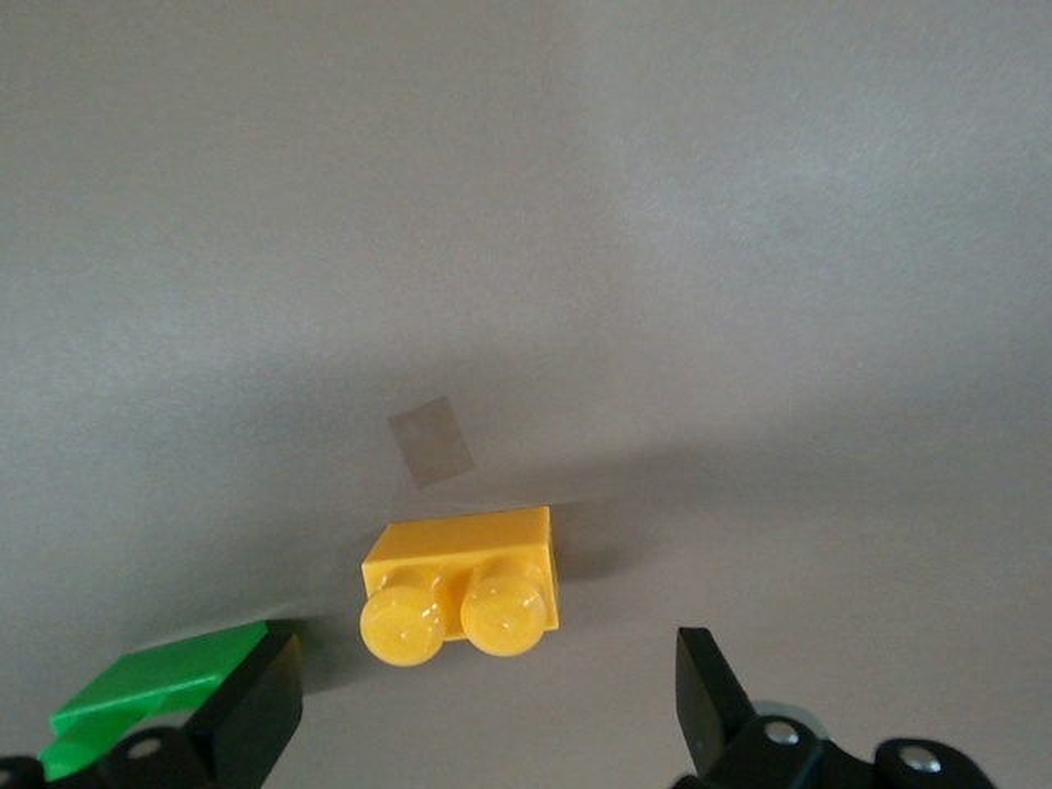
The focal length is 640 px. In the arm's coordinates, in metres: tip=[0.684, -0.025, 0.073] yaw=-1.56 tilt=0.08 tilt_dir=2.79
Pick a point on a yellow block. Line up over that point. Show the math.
Yellow block: pixel (461, 589)
Where the gripper would land: (499, 592)
Offset right in the picture ~ -0.014 m
Offset up in the picture ~ -0.006 m
Picture right, in the arm's axes = (cos(yaw), sin(yaw)) = (cos(-1.56), sin(-1.56)) = (0.011, -1.000)
Picture up, in the arm's axes = (-sin(yaw), cos(yaw)) = (1.000, 0.011)
Move = offset right * picture right + offset up * picture up = -0.014 * (0.011, -1.000) + (-0.006) * (1.000, 0.011) = (-0.006, 0.014) m
Goal = tip + move = (0.684, -0.025) + (-0.006, 0.014) = (0.678, -0.011) m
Length of the move = sqrt((-0.006)**2 + 0.014**2) = 0.015 m
Already lined up (within 0.02 m)? 0.015 < 0.02, so yes
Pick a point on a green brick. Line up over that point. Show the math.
Green brick: pixel (158, 699)
Where the gripper would land: (499, 592)
Offset right in the picture ~ -0.123 m
Offset up in the picture ~ -0.047 m
Picture right, in the arm's axes = (cos(yaw), sin(yaw)) = (cos(-1.56), sin(-1.56)) = (0.011, -1.000)
Picture up, in the arm's axes = (-sin(yaw), cos(yaw)) = (1.000, 0.011)
Move = offset right * picture right + offset up * picture up = -0.123 * (0.011, -1.000) + (-0.047) * (1.000, 0.011) = (-0.048, 0.122) m
Goal = tip + move = (0.684, -0.025) + (-0.048, 0.122) = (0.636, 0.097) m
Length of the move = sqrt((-0.048)**2 + 0.122**2) = 0.131 m
Already lined up (within 0.02 m)? 0.131 >= 0.02, so no
